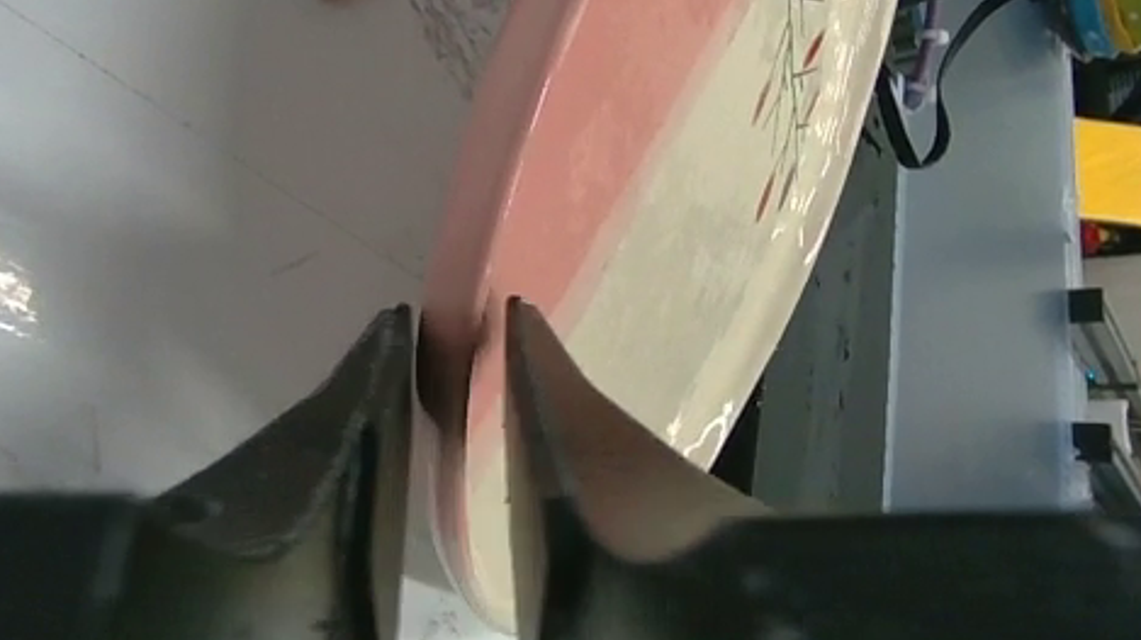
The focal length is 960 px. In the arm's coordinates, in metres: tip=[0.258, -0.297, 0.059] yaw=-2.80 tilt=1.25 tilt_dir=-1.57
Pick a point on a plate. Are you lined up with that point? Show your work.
Plate: pixel (672, 100)
Where the gripper would land, going straight down: (271, 345)
Offset right in the image ≈ 0.055 m
Offset up in the image ≈ 0.050 m
Image right, in the arm's axes = (cos(yaw), sin(yaw)) = (cos(-2.80), sin(-2.80)) = (-0.942, -0.335)
Image up, in the arm's axes = (-sin(yaw), cos(yaw)) = (0.335, -0.942)
Move = offset right × image right + offset up × image up = 0.055 × (-0.942, -0.335) + 0.050 × (0.335, -0.942) = (-0.035, -0.066) m
Target = tip + move = (0.258, -0.297) + (-0.035, -0.066) = (0.223, -0.363) m
Distance to move = √((-0.035)² + (-0.066)²) = 0.075 m
Lined up (within 0.02 m)? 0.075 ≥ 0.02, so no
